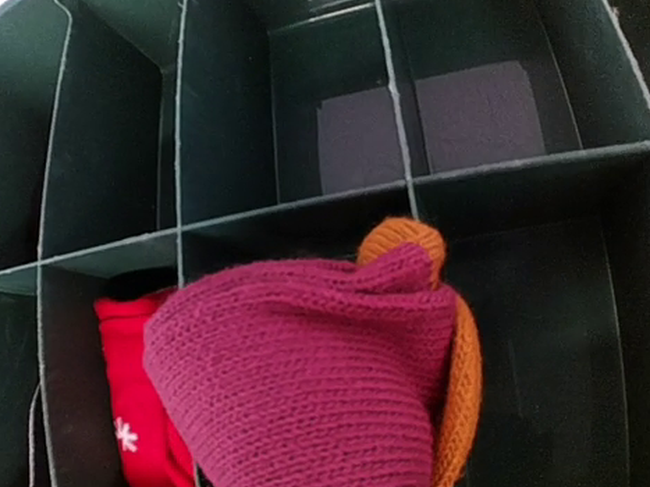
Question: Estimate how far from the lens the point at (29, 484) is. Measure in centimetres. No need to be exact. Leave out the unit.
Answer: 16

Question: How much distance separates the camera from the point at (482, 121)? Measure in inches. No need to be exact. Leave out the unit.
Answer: 6

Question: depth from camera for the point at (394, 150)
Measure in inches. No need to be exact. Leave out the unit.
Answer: 7

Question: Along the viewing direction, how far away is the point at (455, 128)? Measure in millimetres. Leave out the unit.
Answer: 167

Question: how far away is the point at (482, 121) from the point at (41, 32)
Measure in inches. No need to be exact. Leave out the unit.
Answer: 8

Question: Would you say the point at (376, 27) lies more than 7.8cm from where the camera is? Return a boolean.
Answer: True

